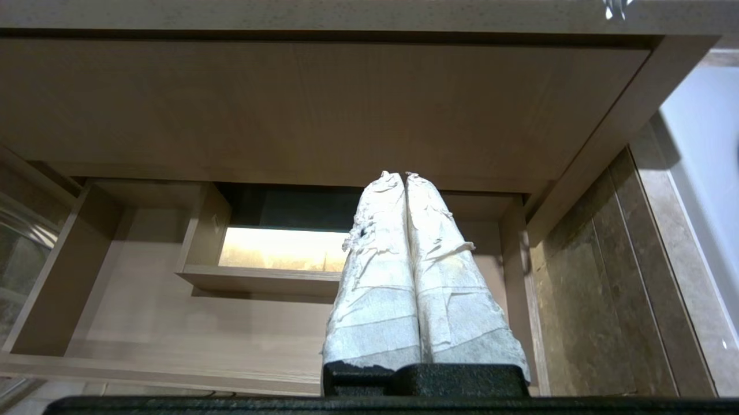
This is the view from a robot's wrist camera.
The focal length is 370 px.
The estimated depth of point (x=116, y=219) from the camera is 34.0 inches.
As far as I can tell, point (x=451, y=153) is 23.3 inches from the camera.
Point (x=402, y=79) lies at roughly 18.3 inches from the camera.
The distance of point (x=387, y=159) from point (x=451, y=153) is about 4.1 inches.
As far as I can tell, point (x=601, y=380) is 24.5 inches from the camera.
Comparing point (x=97, y=302) with point (x=475, y=55), the object at greater depth is point (x=97, y=302).
The scene depth at point (x=387, y=159) is 24.4 inches.
The distance from point (x=601, y=380) to point (x=116, y=219) is 41.1 inches.
